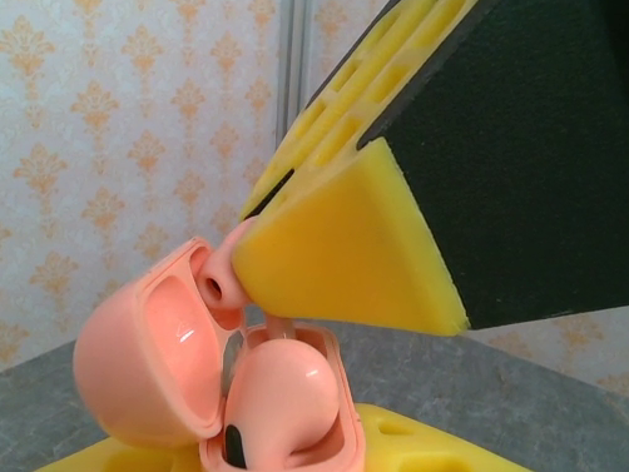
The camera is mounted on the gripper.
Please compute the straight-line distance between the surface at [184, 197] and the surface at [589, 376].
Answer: ~605 mm
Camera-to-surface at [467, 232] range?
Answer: ~74 mm
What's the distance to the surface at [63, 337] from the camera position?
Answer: ~588 mm
